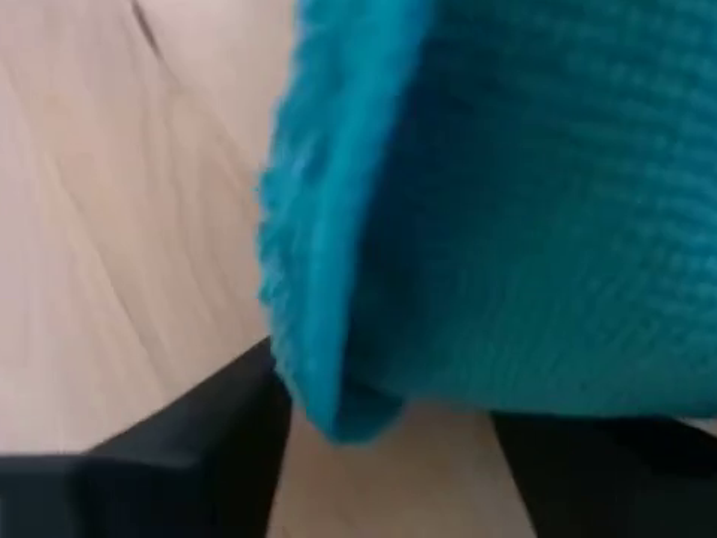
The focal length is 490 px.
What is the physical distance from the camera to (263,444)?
0.08 m

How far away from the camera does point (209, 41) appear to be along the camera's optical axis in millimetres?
149

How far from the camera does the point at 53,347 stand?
0.12m

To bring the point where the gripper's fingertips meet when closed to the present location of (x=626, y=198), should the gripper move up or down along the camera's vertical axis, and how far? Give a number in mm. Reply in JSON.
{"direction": "up", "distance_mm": 28}

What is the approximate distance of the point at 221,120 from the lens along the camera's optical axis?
140 millimetres

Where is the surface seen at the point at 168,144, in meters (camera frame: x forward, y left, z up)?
(0.139, 0.055, 0.036)

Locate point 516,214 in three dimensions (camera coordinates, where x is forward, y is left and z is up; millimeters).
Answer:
(63, -20, 7)

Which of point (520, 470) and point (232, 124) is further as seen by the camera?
point (232, 124)

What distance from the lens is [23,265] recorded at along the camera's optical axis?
13.1 cm

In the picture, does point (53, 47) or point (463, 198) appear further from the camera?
point (53, 47)

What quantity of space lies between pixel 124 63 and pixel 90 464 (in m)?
0.15

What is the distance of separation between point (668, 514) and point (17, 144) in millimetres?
175

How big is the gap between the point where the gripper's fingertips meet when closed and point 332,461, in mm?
30

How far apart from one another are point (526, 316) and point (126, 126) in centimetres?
12.7

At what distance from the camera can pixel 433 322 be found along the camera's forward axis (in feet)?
0.23

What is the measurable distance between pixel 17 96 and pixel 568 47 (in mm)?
162

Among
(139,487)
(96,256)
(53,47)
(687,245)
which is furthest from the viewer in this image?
(53,47)

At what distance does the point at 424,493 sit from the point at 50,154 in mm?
139

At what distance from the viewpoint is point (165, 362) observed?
12.1cm

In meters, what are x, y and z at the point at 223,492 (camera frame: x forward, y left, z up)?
(0.059, 0.017, -0.028)

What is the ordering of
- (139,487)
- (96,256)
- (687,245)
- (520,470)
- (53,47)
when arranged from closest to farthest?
(139,487)
(687,245)
(520,470)
(96,256)
(53,47)

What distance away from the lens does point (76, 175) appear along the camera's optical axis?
0.454 feet

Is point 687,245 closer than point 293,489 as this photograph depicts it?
Yes

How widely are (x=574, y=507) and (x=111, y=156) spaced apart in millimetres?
141

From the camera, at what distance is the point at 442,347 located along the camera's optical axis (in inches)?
2.88

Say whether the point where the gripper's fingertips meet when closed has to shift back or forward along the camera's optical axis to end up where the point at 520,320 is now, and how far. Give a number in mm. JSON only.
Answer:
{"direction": "back", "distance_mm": 41}

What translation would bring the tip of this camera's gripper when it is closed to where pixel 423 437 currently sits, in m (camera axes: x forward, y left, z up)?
(0.003, -0.005, -0.020)
